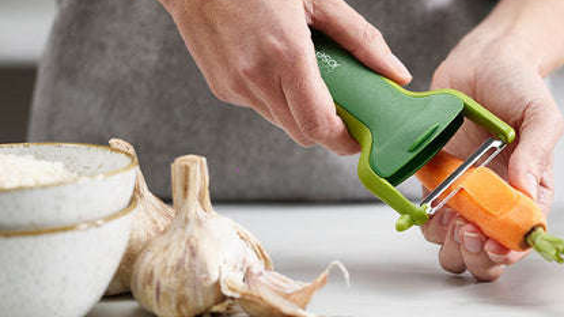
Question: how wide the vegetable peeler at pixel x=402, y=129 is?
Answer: about 6 centimetres

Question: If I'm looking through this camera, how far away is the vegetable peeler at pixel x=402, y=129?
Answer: about 81 centimetres

